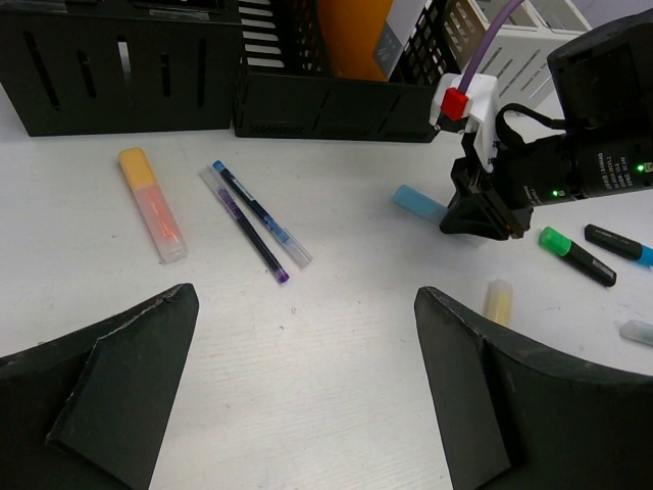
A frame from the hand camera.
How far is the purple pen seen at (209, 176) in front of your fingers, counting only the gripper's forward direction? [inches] 9.1 in
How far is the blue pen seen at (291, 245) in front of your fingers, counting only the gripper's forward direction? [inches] 6.8 in
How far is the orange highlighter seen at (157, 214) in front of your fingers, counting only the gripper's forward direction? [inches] 6.6 in
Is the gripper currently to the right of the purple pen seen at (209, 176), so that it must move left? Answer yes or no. yes
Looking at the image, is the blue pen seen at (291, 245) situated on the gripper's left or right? left
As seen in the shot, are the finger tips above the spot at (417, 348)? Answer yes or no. yes
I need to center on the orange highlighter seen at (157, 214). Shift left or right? left
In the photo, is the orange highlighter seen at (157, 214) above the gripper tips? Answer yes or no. yes
